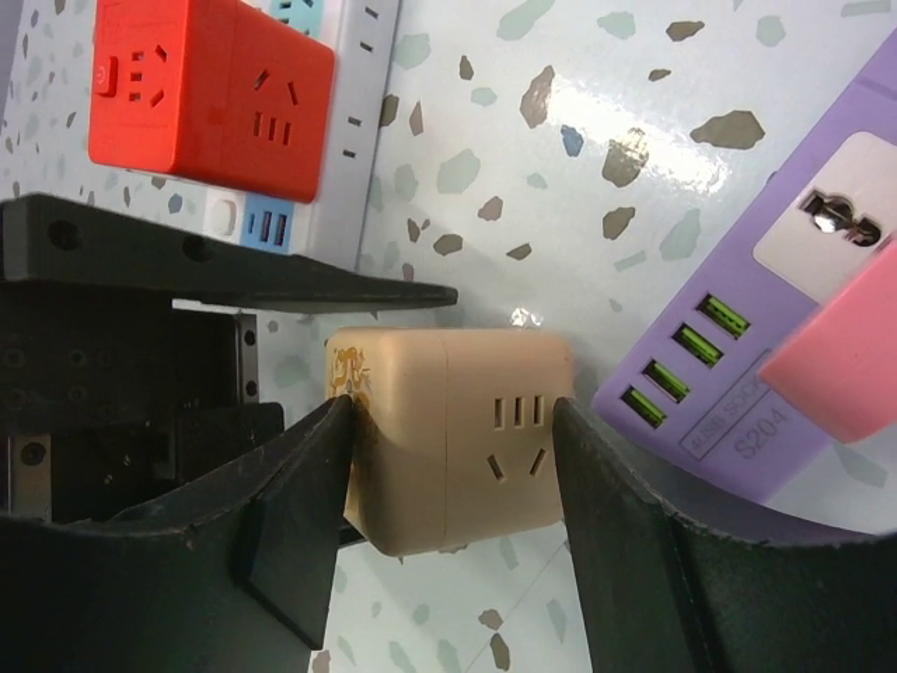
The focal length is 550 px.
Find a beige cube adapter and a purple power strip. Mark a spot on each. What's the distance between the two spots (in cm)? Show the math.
Beige cube adapter: pixel (453, 468), depth: about 14.1 cm
Purple power strip: pixel (733, 433), depth: about 13.5 cm
Gap in the image plane: about 7.0 cm
Depth gap = 14.1 - 13.5 = 0.6 cm
Straight-line distance = sqrt(gap in the image plane^2 + depth gap^2) = sqrt(7.0^2 + 0.6^2) = 7.0 cm
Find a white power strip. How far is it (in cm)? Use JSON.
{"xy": [359, 27], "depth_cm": 21.6}
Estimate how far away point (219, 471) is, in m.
0.094
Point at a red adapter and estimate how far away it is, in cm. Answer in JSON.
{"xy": [213, 91], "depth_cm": 17.3}
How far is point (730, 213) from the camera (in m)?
0.161
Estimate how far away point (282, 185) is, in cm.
20.3
